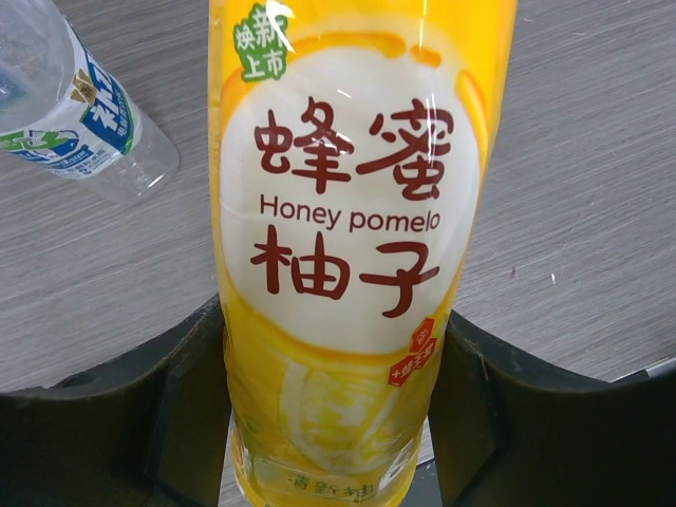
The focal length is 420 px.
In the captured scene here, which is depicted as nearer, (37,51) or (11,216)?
(37,51)

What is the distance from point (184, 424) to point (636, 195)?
408 mm

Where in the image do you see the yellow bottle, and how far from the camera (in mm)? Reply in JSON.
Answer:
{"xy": [349, 211], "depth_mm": 74}

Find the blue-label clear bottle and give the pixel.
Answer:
(79, 106)

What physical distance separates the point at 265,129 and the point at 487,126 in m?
0.04

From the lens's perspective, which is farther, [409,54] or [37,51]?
[37,51]

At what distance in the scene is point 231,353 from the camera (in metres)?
0.10

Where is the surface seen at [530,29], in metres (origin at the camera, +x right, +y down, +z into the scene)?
(0.173, -0.204, 0.370)

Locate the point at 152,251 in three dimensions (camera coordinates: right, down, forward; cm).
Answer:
(-14.9, -0.3, 32.9)

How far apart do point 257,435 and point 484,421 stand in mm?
55

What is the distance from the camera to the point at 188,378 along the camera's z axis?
93mm

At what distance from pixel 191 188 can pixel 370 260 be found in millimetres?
294

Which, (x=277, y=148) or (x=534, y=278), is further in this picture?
(x=534, y=278)

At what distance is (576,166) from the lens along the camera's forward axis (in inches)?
14.12

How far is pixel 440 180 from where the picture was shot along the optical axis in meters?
0.07

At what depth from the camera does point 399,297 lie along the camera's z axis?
0.259 feet

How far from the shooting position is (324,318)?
8.2cm

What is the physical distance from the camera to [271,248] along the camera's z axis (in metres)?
0.08

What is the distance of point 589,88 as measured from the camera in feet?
1.21
